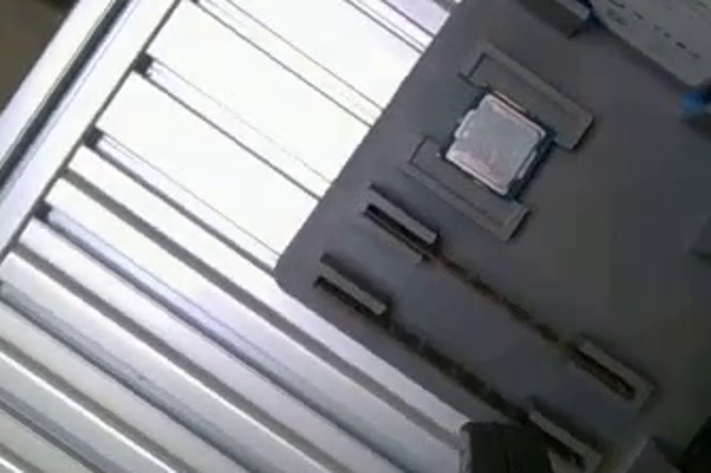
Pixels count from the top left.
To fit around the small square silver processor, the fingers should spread 1.3 in.
